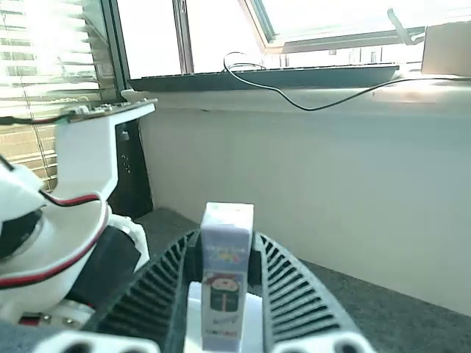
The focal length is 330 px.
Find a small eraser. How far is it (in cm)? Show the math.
Position in the image: (221, 243)
Edge pixels: (203, 275), (247, 278)
Apparent size = √((247 − 203)² + (278 − 275)²) = 44 px
Physical size ≈ 1.6 cm
Depth = focal length × physical size ÷ apparent size = 330 × 1.6 ÷ 44 = 12.0 cm
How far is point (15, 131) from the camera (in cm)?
60.3
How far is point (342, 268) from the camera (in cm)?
48.8
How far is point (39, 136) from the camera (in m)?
0.635
